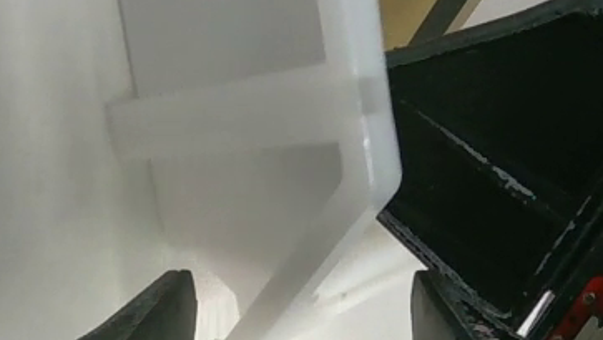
Prompt: Depth reading at the spot at pixel (x=449, y=271) in mm?
Response: About 146 millimetres from the camera.

Prompt: The spot at pixel (x=215, y=233) — depth in mm?
Response: The spot at pixel (x=215, y=233) sits about 175 millimetres away.

Prompt: what is distance of the spot at pixel (x=138, y=10) to the camera
In mm, please.
Response: It's roughly 176 millimetres from the lens.

Prompt: Is the spot at pixel (x=563, y=55) at less than 200 millimetres from the camera? (Y/N)
Response: Y

Prompt: What depth would a depth sensor at the camera report for the spot at pixel (x=560, y=78) in mm?
Response: The spot at pixel (x=560, y=78) sits about 138 millimetres away.

Prompt: What depth would a depth sensor at the camera report for the spot at pixel (x=387, y=209) in mm?
Response: 157 millimetres.

Prompt: What distance separates the spot at pixel (x=298, y=242) from the camera in mm?
Response: I'd say 145 millimetres.

Prompt: How far apart are the spot at pixel (x=560, y=78) and the spot at pixel (x=138, y=10) in real space, point to point in mm?
Response: Roughly 99 millimetres.

